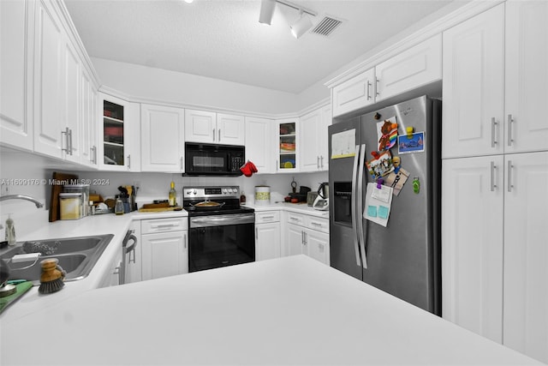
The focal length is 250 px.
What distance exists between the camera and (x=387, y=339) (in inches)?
14.4

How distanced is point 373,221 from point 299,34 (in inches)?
63.9

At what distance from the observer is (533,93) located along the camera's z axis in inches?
46.9

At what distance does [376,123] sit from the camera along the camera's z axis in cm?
187

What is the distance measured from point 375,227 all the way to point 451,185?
56 centimetres

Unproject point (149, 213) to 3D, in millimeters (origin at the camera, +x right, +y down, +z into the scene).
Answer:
(-1295, 320, 2635)

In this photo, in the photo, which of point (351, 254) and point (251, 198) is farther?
point (251, 198)

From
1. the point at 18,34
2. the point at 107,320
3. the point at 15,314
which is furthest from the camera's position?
the point at 18,34

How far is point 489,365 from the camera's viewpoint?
313 mm

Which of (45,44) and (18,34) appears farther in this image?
(45,44)

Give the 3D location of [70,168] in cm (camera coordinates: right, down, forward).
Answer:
(-185, -13, 230)

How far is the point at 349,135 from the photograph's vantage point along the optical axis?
2100 mm

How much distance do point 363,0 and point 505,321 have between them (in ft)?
7.61

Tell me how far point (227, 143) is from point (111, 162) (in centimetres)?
129

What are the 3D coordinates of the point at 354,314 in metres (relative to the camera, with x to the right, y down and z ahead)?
(0.14, 0.22, 0.43)

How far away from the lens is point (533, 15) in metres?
1.19

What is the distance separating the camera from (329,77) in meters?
3.39

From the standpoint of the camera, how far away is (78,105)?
5.78 feet

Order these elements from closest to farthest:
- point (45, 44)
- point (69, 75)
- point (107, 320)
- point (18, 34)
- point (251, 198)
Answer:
point (107, 320), point (18, 34), point (45, 44), point (69, 75), point (251, 198)

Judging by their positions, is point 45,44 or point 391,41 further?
point 391,41

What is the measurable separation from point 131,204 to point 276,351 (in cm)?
301

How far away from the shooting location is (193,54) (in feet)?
9.27

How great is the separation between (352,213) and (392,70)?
110cm
